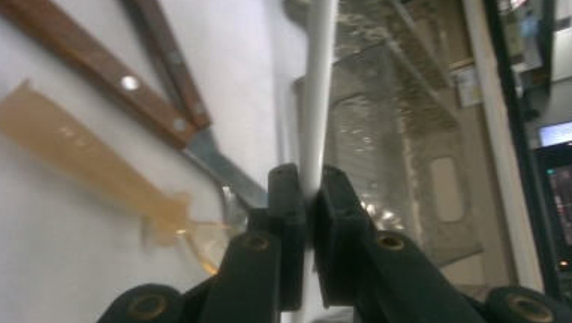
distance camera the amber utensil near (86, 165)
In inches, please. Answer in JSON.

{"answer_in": 4.4}

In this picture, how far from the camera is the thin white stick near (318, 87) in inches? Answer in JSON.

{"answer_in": 3.1}

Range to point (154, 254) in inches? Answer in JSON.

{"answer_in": 5.6}

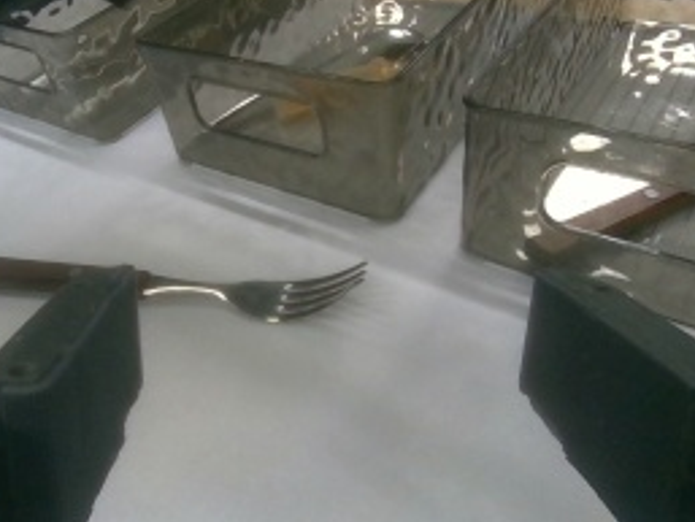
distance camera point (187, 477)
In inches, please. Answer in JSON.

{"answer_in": 8.1}

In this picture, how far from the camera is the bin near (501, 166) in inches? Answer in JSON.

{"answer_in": 9.2}

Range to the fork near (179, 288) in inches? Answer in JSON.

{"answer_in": 10.5}

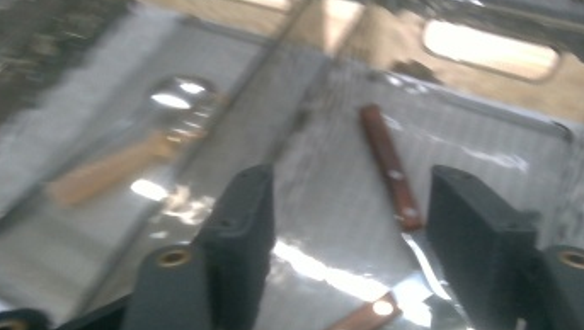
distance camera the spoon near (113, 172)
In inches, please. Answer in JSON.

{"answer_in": 10.2}

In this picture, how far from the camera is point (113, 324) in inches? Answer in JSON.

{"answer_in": 2.6}

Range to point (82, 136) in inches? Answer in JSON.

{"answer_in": 11.5}

